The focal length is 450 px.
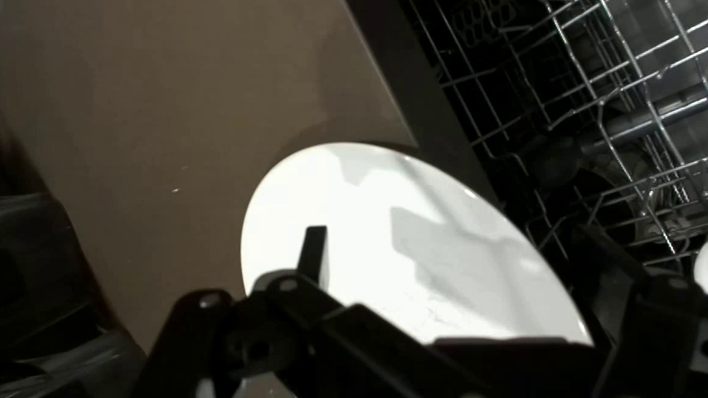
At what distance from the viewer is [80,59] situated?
354mm

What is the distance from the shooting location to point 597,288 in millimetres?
139

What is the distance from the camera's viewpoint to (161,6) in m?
0.263

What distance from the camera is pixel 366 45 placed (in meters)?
0.183

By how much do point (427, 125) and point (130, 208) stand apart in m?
0.303

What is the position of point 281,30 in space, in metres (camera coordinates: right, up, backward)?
(-0.034, 0.079, -0.209)

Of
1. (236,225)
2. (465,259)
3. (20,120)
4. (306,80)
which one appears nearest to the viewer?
(465,259)

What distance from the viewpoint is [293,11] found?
0.660 ft

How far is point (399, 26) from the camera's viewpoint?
20.1cm

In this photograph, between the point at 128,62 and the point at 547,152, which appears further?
the point at 547,152

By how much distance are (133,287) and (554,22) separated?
48.3 cm

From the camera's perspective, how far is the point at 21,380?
432 mm

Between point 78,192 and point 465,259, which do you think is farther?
point 78,192

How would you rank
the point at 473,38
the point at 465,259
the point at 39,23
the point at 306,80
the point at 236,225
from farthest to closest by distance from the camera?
the point at 473,38
the point at 39,23
the point at 236,225
the point at 306,80
the point at 465,259

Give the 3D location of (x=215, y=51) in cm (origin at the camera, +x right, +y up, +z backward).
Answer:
(-7.5, 8.0, -24.5)

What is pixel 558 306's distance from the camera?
15.6 centimetres

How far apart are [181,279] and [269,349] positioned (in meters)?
0.290

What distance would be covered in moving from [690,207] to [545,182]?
149 mm

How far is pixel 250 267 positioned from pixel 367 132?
118mm

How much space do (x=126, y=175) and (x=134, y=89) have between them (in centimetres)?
8.8

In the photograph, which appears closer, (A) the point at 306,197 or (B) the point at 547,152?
(A) the point at 306,197

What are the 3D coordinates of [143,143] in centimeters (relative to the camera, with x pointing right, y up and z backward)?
(-15.5, 4.1, -33.5)

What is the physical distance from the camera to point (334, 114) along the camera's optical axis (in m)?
0.206
